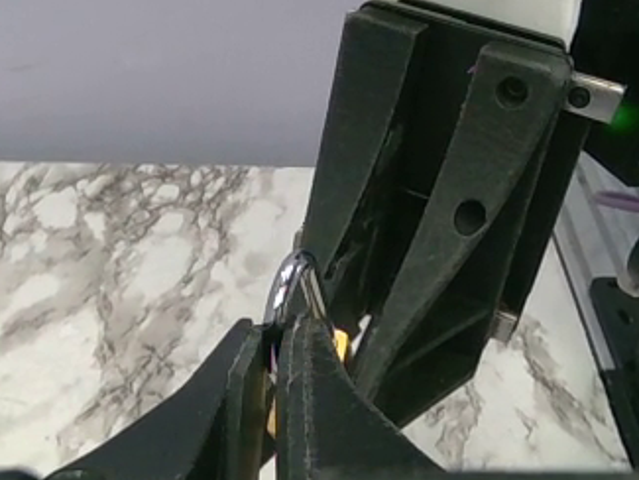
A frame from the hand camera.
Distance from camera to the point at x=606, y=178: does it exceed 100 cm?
no

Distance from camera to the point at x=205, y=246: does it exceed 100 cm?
no

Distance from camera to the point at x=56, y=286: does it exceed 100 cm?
no

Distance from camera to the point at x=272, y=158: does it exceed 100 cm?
no

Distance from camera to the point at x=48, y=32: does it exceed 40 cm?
yes

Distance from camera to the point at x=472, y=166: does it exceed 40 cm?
no

